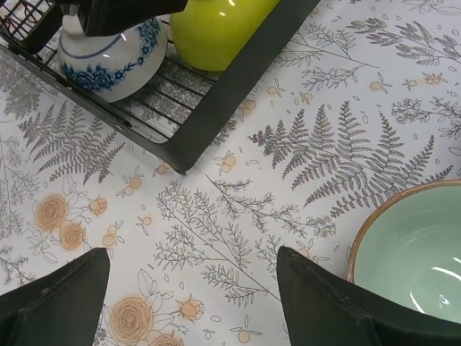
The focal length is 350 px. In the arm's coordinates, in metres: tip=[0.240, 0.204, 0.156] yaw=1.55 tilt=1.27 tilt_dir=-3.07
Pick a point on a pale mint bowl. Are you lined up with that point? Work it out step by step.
Pale mint bowl: at (415, 250)
Going straight down, the gripper lands at: (249, 299)
Offset right in the image ~ 0.116 m
Offset up in the image ~ 0.022 m
Image right, in the arm's axes = (cos(yaw), sin(yaw)) = (cos(1.55), sin(1.55)) = (0.021, 1.000)
Image up, in the arm's axes = (-sin(yaw), cos(yaw)) = (-1.000, 0.021)
Move = offset right * image right + offset up * image up = 0.116 * (0.021, 1.000) + 0.022 * (-1.000, 0.021) = (-0.020, 0.116) m
New position = tip + move = (0.240, 0.204) + (-0.020, 0.116) = (0.220, 0.320) m
Length of the move = sqrt((-0.020)**2 + 0.116**2) = 0.118 m
Lined up (within 0.02 m)? 0.118 >= 0.02, so no
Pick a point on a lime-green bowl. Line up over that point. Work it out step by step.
Lime-green bowl: at (217, 22)
Going straight down, the gripper lands at: (249, 299)
Offset right in the image ~ 0.001 m
Offset up in the image ~ 0.211 m
Image right, in the arm's axes = (cos(yaw), sin(yaw)) = (cos(1.55), sin(1.55)) = (0.021, 1.000)
Image up, in the arm's axes = (-sin(yaw), cos(yaw)) = (-1.000, 0.021)
Move = offset right * image right + offset up * image up = 0.001 * (0.021, 1.000) + 0.211 * (-1.000, 0.021) = (-0.211, 0.005) m
New position = tip + move = (0.240, 0.204) + (-0.211, 0.005) = (0.029, 0.209) m
Length of the move = sqrt((-0.211)**2 + 0.005**2) = 0.211 m
Lined up already (within 0.02 m)? 0.211 >= 0.02, so no
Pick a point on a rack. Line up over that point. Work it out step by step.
Rack: at (181, 108)
Going straight down, the gripper lands at: (249, 299)
Offset right in the image ~ -0.055 m
Offset up in the image ~ 0.189 m
Image right, in the arm's axes = (cos(yaw), sin(yaw)) = (cos(1.55), sin(1.55)) = (0.021, 1.000)
Image up, in the arm's axes = (-sin(yaw), cos(yaw)) = (-1.000, 0.021)
Move = offset right * image right + offset up * image up = -0.055 * (0.021, 1.000) + 0.189 * (-1.000, 0.021) = (-0.190, -0.051) m
New position = tip + move = (0.240, 0.204) + (-0.190, -0.051) = (0.050, 0.153) m
Length of the move = sqrt((-0.190)**2 + (-0.051)**2) = 0.197 m
Lined up already (within 0.02 m)? 0.197 >= 0.02, so no
